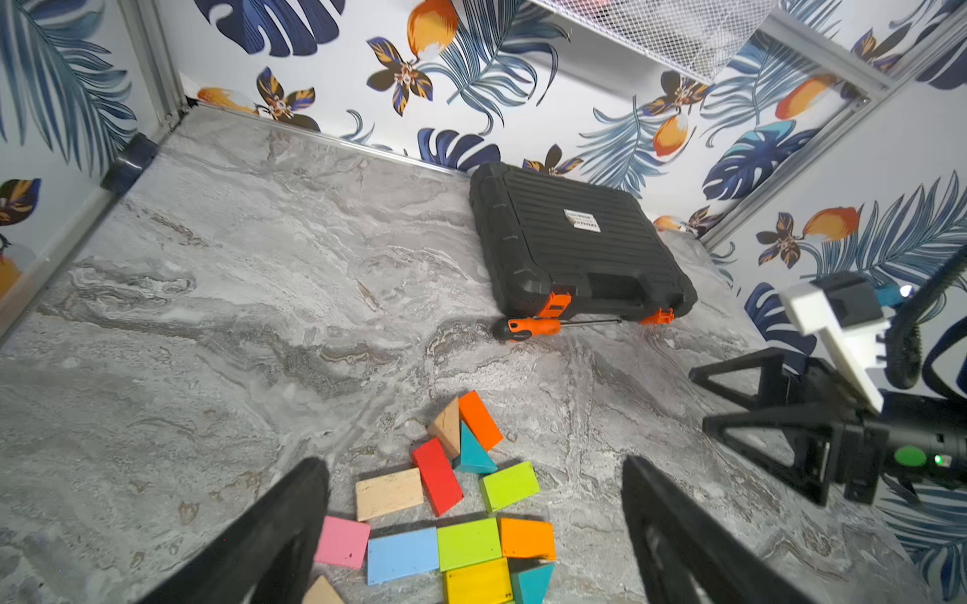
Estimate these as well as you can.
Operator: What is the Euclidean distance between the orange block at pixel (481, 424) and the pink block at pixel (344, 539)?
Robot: ~16.2cm
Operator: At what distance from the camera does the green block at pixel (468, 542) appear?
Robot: ~31.3cm
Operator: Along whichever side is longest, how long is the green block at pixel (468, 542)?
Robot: ~5.8cm
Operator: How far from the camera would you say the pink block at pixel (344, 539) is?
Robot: ~28.1cm
